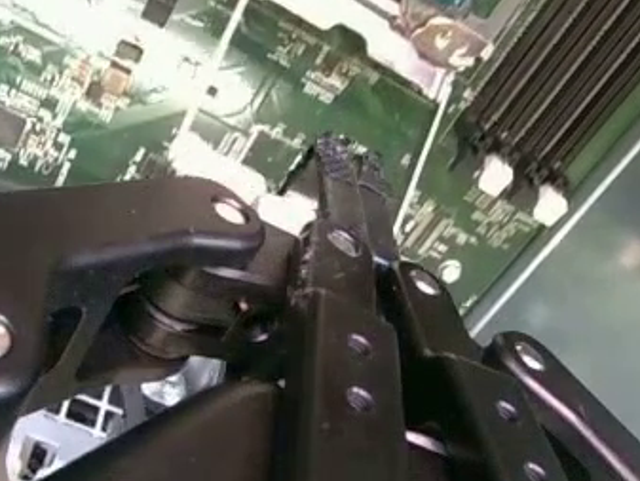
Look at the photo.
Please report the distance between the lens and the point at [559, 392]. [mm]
114 mm
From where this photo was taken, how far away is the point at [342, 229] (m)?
0.133 m
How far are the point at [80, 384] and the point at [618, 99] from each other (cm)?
18.1 cm
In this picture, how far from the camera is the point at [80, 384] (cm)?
9.8 cm
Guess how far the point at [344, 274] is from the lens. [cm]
11.5 cm
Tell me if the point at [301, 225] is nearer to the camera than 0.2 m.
yes
